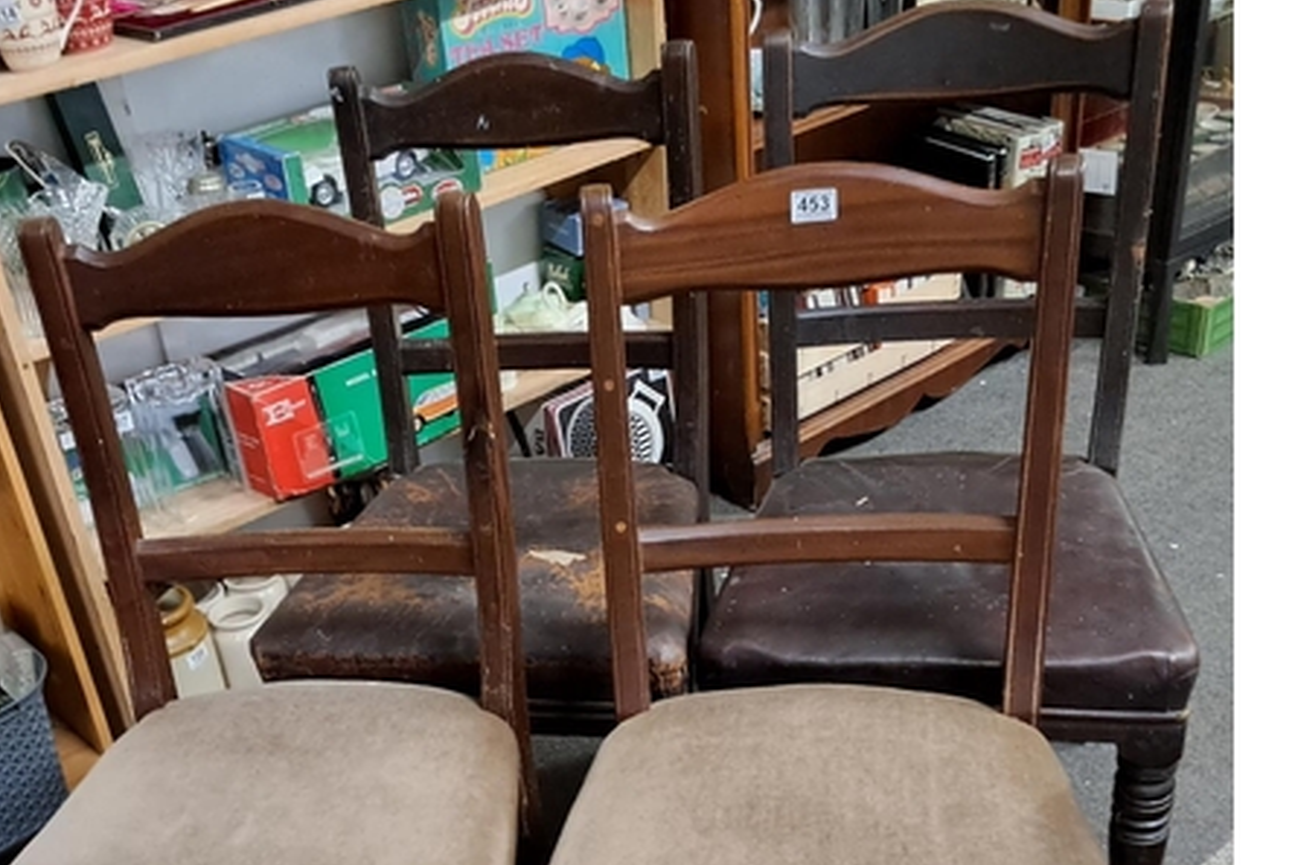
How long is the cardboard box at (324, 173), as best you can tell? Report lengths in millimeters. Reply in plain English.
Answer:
The actual length of the cardboard box at (324, 173) is close to 274 millimeters.
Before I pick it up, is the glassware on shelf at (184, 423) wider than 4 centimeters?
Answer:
yep
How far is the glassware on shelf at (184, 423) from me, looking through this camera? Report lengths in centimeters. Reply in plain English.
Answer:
The glassware on shelf at (184, 423) lies at roughly 242.2 centimeters from the camera.
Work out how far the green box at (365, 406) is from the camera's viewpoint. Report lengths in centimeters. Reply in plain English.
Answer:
Looking through the camera, the green box at (365, 406) is about 244.1 centimeters away.
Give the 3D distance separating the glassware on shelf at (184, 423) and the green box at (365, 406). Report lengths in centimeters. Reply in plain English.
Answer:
The distance from the glassware on shelf at (184, 423) to the green box at (365, 406) is 19.3 centimeters.
